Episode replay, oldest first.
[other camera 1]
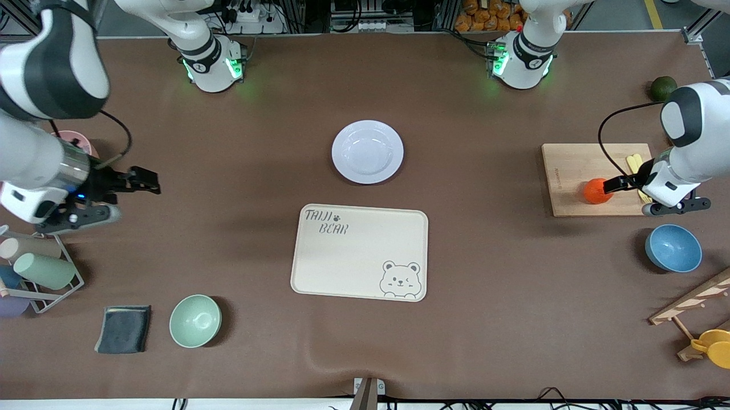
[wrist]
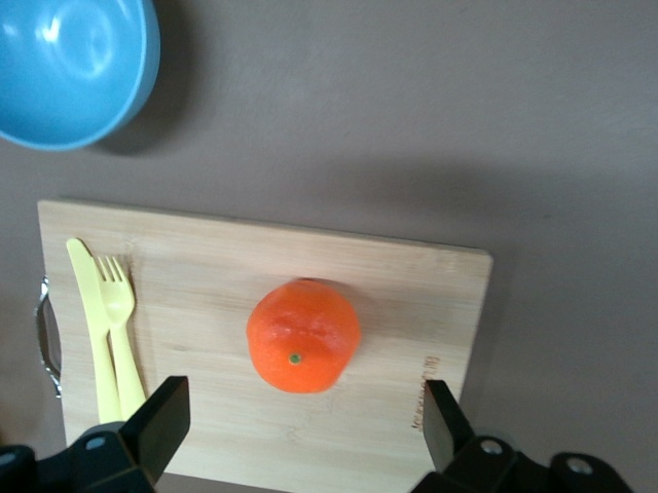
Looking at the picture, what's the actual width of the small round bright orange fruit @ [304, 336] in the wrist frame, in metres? 0.071 m
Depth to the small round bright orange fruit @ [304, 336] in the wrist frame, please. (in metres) 0.244 m
